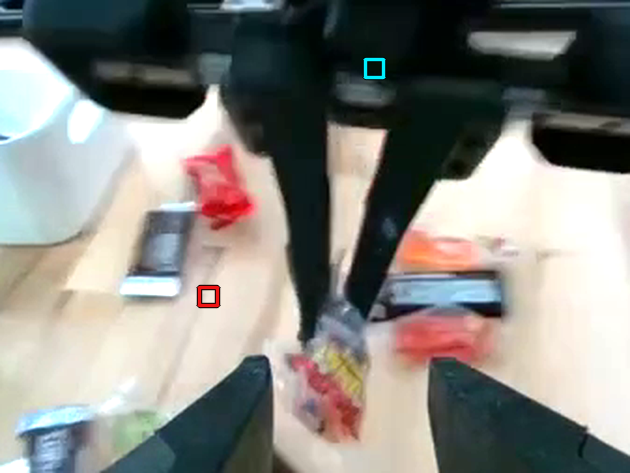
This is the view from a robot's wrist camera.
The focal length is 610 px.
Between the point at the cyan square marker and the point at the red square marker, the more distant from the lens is the point at the red square marker.
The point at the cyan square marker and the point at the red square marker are 20 centimetres apart.
